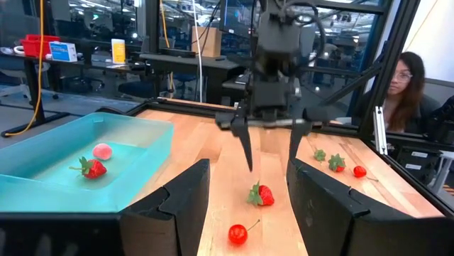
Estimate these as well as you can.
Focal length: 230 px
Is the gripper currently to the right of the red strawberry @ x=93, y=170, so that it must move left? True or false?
true

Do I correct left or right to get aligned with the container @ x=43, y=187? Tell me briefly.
My answer: left.

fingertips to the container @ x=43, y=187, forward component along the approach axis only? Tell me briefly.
13.5 centimetres or so.

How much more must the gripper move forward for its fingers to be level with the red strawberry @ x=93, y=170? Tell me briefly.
24.5 centimetres.

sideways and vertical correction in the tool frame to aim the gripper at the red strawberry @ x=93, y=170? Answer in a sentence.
It's 24.1 centimetres to the left and 14.0 centimetres down in the gripper's frame.

